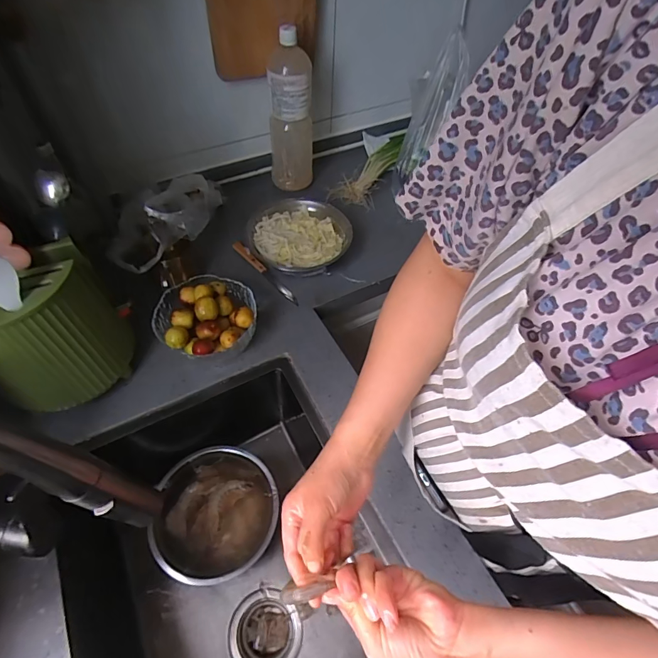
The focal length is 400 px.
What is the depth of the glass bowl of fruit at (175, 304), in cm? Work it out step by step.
Endpoints: (152, 315), (257, 315)
True span: about 17.3 cm
Span in pixels = 257 - 152 = 105 px
Depth = focal length * true span / span in pixels = 400 * 17.3 / 105 = 65.9 cm
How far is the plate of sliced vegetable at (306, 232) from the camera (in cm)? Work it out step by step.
Endpoints: (246, 236), (353, 236)
True span: about 21.7 cm
Span in pixels = 353 - 246 = 107 px
Depth = focal length * true span / span in pixels = 400 * 21.7 / 107 = 81.1 cm
